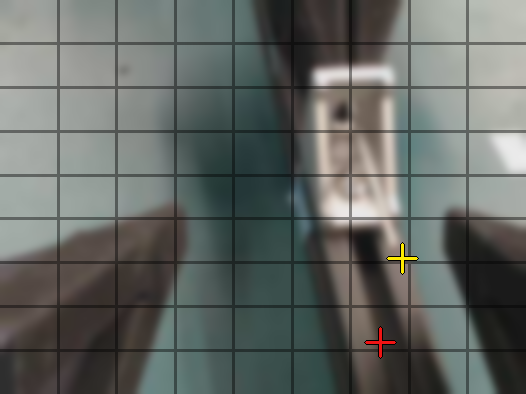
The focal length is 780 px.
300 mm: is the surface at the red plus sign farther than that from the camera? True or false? false
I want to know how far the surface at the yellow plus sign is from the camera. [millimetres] 182
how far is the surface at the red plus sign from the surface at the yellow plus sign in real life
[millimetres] 23
